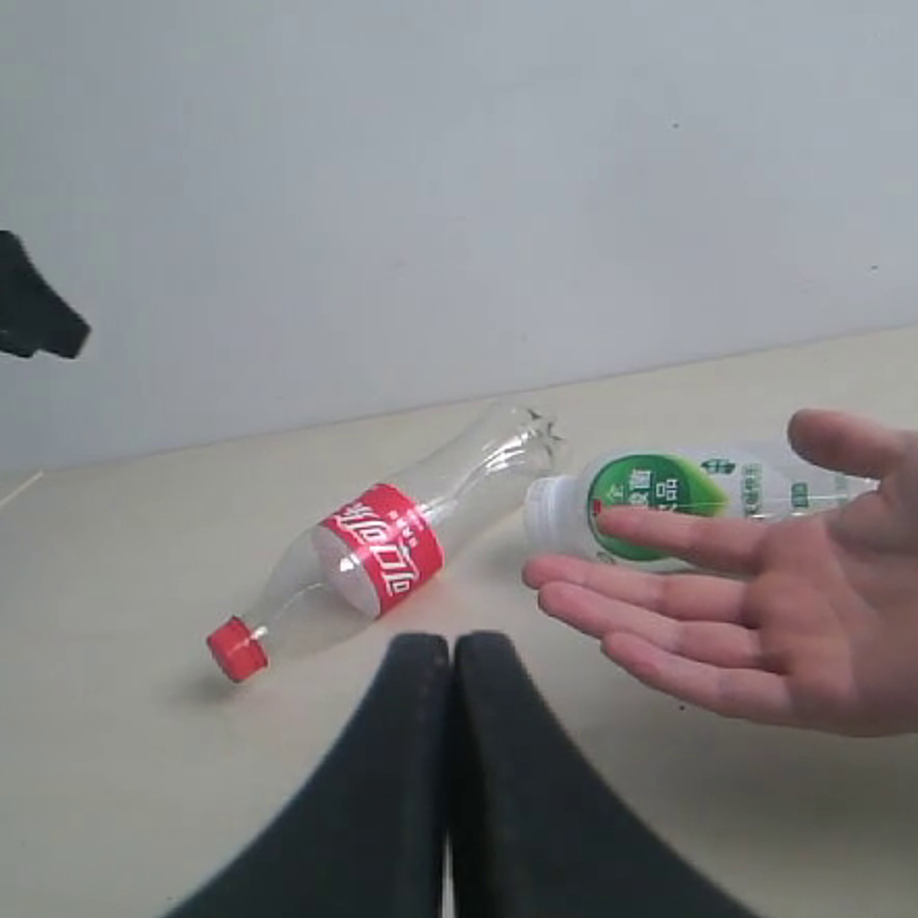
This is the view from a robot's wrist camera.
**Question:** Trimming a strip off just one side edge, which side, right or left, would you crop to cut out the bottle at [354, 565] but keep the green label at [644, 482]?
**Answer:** left

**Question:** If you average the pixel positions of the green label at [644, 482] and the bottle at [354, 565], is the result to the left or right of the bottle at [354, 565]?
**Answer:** right

